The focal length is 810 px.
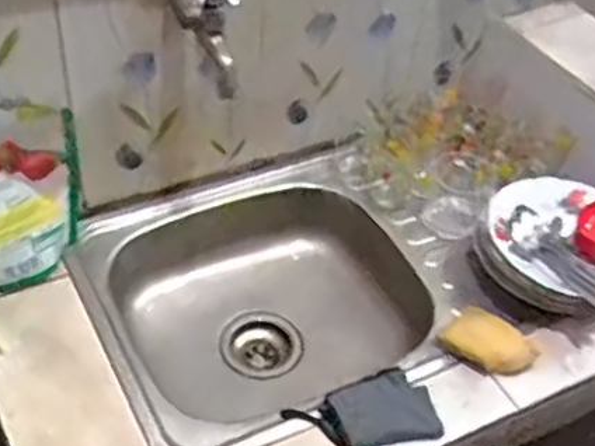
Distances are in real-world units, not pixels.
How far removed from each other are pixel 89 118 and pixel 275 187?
0.300m

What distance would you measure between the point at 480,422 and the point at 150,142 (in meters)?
0.526

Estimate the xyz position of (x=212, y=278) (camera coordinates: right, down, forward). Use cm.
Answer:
(-12.0, 7.8, 113.2)

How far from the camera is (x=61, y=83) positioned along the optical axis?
90.9 cm

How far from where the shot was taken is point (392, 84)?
3.764 feet

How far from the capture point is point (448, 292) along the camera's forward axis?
1038 millimetres

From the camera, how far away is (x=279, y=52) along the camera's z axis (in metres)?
1.043

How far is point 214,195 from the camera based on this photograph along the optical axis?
112.0 cm

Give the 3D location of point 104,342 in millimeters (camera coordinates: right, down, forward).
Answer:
(-224, 139, 921)

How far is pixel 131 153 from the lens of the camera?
101.9 centimetres

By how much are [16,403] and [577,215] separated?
2.372ft

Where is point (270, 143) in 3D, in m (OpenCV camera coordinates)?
(-0.039, -0.108, 1.126)

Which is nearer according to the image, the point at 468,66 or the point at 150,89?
the point at 150,89

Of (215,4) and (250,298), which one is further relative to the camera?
(250,298)

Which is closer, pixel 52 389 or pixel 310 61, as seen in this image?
pixel 52 389

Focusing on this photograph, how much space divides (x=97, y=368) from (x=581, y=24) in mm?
803

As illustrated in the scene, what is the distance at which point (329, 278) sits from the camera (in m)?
1.138

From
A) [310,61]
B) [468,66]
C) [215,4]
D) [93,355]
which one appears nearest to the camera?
[215,4]

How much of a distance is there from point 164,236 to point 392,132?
0.350 metres

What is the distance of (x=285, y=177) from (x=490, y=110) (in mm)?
308

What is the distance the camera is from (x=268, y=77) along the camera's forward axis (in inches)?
42.18

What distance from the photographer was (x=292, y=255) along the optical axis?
3.779ft

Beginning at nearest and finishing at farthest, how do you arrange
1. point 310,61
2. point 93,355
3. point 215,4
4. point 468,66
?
point 215,4
point 93,355
point 310,61
point 468,66
